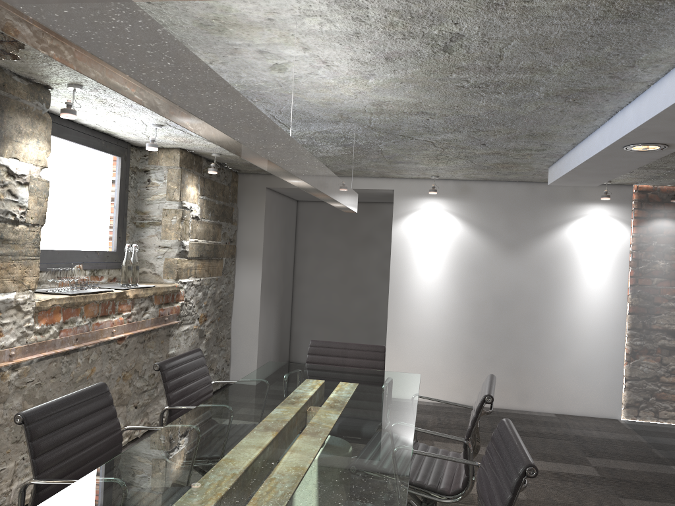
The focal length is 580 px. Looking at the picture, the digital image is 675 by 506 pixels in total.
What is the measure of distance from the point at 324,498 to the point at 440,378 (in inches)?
164

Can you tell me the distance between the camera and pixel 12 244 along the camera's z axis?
2798 mm

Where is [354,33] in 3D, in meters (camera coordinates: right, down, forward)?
(0.06, -0.77, 2.05)

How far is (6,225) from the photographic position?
2.75 m

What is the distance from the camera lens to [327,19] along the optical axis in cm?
193

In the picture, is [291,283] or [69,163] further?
[291,283]

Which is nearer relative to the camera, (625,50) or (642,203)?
(625,50)

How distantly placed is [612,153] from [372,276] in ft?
13.4

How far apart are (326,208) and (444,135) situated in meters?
3.66

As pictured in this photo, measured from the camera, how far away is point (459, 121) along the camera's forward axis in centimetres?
325

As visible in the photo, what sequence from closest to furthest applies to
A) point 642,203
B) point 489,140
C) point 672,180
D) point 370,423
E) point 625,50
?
1. point 625,50
2. point 370,423
3. point 489,140
4. point 672,180
5. point 642,203

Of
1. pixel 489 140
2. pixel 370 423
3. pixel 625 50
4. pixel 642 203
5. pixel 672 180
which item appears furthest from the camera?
pixel 642 203

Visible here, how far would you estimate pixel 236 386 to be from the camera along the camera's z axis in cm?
284

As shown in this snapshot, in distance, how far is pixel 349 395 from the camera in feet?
9.11

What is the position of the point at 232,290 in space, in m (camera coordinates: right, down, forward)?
(-1.06, 0.38, 5.87)

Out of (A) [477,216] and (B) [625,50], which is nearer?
(B) [625,50]

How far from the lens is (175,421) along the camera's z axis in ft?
7.28

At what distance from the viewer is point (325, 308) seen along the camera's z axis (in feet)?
23.6

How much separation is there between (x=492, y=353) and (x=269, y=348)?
235 cm

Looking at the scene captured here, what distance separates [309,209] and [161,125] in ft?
11.7

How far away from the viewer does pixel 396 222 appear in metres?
5.69

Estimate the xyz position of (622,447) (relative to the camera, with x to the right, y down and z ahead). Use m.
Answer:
(2.20, 1.50, 4.51)

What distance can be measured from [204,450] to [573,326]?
4370mm
